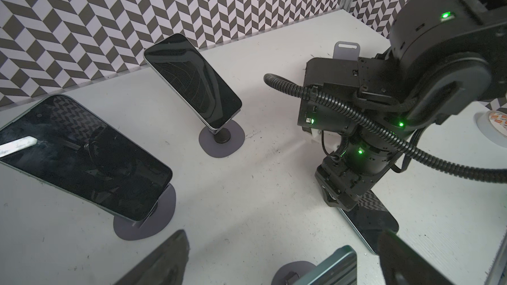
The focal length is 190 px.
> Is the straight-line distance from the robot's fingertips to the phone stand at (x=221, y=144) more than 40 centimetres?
no
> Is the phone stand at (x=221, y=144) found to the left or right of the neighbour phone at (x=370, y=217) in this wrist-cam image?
left
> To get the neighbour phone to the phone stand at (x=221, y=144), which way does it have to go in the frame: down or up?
up
